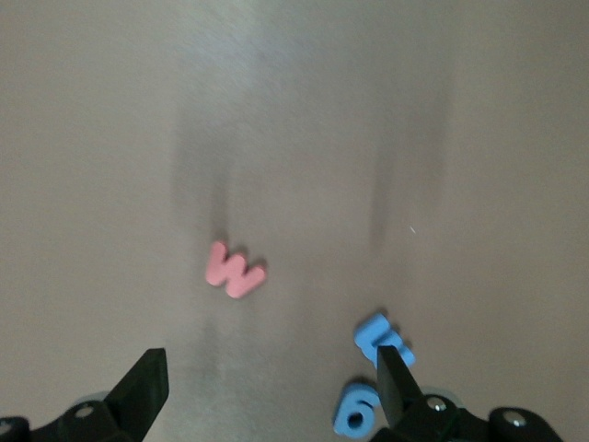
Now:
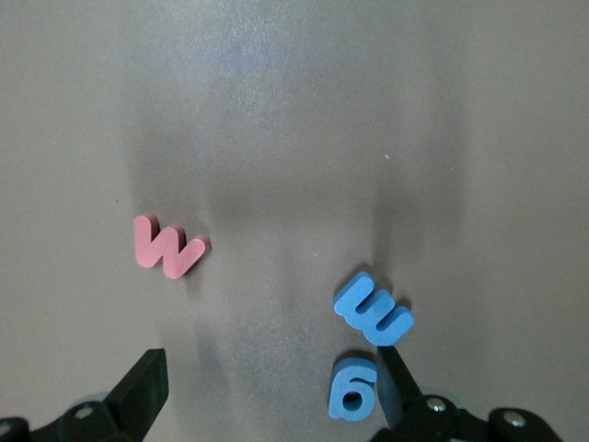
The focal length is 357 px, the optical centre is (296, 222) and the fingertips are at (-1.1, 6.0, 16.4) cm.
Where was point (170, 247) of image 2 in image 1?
[236, 271]
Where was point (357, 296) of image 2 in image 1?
[374, 332]
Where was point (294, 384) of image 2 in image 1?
[306, 401]
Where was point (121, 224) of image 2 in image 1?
[198, 245]
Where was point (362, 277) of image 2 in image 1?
[379, 318]
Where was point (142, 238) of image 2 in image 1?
[215, 259]
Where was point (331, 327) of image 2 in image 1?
[347, 355]
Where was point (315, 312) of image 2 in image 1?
[336, 341]
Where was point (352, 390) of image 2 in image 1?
[356, 411]
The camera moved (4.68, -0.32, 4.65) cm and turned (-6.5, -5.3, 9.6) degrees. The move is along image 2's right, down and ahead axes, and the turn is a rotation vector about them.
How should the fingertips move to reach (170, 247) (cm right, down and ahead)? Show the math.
In image 1: (236, 271)
Lens distortion: small
Corrected for the turn = (236, 271) rotated by (6.5, 5.3, -9.6) degrees = (275, 236)
Shift in x = 275 − 170 = 105 px
Pixels from centre = 275 − 296 = -21 px
Depth = (focal length × move right − pixels from centre × move ahead) / shift = (357 × 4.68 − (-21) × 4.65) / 105 = (1670.76 − (-97.65)) / 105 = 1768.41 / 105 = 16.8 cm
Right of the camera = (x − centre x) × depth / focal length = (170 − 296) × 16.8 / 357 = -5.9 cm
Down from the camera = (y − centre y) × depth / focal length = (247 − 222) × 16.8 / 357 = 1.2 cm
From the fingertips = (right, down, depth) − fingertips = (-5.9, 1.2, 16.8) − (-1.1, 6.0, 16.4) = (-4.8, -4.8, 0.4) cm
Between the fingers? no
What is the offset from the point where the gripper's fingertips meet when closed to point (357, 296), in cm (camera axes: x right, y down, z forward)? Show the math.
In image 1: (374, 332)
Lens distortion: small
Corrected for the turn = (374, 332) rotated by (6.5, 5.3, -9.6) degrees = (421, 274)
Shift in x = 421 − 357 = 64 px
Pixels from centre = 421 − 296 = 125 px
Depth = (focal length × move right − pixels from centre × move ahead) / shift = (357 × 4.68 − 125 × 4.65) / 64 = (1670.76 − 581.25) / 64 = 1089.51 / 64 = 17.0 cm
Right of the camera = (x − centre x) × depth / focal length = (357 − 296) × 17.0 / 357 = 2.9 cm
Down from the camera = (y − centre y) × depth / focal length = (296 − 222) × 17.0 / 357 = 3.5 cm
From the fingertips = (right, down, depth) − fingertips = (2.9, 3.5, 17.0) − (-1.1, 6.0, 16.4) = (4.0, -2.5, 0.6) cm
Between the fingers? no
